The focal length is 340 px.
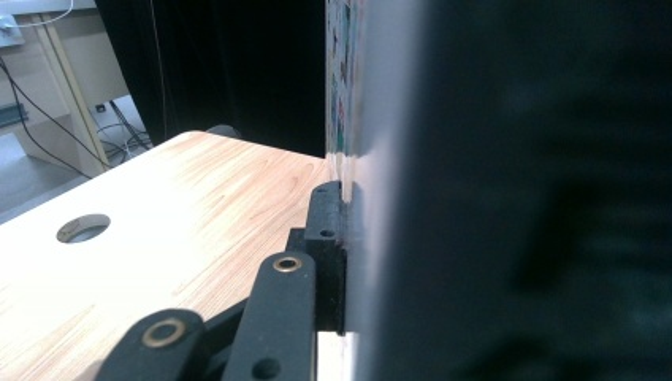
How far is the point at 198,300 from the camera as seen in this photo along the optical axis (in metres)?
0.29

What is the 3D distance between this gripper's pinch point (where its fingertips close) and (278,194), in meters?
0.33

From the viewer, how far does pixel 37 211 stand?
0.39 m

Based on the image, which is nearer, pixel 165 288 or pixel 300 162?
pixel 165 288

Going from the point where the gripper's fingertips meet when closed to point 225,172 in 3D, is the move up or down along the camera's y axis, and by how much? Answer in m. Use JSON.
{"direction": "up", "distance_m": 0.031}

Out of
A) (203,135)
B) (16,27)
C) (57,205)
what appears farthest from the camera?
(16,27)

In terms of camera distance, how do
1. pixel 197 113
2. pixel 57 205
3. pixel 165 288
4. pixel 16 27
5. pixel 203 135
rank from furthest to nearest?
pixel 197 113 > pixel 16 27 > pixel 203 135 > pixel 57 205 > pixel 165 288

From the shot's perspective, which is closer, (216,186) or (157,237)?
(157,237)

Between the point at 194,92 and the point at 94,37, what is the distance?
1.310 feet

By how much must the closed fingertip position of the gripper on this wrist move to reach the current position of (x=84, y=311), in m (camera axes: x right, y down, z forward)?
(-0.218, 0.094, 0.169)

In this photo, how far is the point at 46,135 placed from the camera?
4.503 feet

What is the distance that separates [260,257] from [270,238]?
0.03 meters

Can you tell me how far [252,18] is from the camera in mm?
1344

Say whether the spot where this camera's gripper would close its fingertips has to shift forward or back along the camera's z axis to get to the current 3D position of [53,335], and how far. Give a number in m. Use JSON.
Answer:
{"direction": "forward", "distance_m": 0.150}

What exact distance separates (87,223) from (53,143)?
1.36m

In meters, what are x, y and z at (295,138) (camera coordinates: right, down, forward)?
(-0.180, -0.227, 1.538)

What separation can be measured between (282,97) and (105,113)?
38.76 inches

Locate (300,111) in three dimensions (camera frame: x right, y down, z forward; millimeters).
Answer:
(-150, -328, 1453)

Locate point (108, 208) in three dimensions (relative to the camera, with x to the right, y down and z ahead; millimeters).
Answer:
(-265, 22, 397)

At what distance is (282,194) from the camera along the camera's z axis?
43.0cm

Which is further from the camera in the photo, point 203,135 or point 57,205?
point 203,135

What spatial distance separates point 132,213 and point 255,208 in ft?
0.46

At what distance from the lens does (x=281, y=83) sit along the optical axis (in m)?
1.43

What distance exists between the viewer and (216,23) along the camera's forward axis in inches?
55.74

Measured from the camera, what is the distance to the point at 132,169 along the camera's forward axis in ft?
1.55

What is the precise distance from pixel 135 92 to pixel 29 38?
33.6 centimetres

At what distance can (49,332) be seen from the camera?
265 mm
